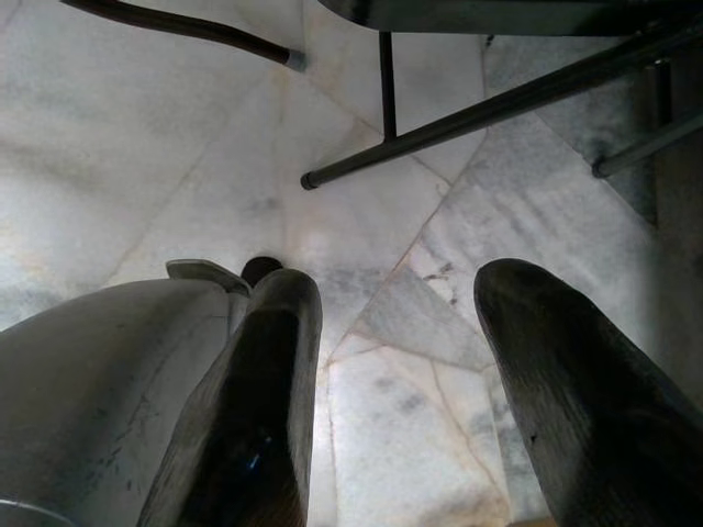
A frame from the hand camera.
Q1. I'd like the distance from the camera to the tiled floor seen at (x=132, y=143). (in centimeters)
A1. ~61.5 centimeters

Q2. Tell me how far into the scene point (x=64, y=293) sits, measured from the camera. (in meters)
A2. ~0.616 meters

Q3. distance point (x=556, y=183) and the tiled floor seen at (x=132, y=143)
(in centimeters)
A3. ~62.4 centimeters

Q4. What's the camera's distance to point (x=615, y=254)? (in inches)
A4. ~27.1 inches

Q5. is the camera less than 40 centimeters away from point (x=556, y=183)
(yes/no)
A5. no

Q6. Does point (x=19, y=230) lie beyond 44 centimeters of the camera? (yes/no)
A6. yes

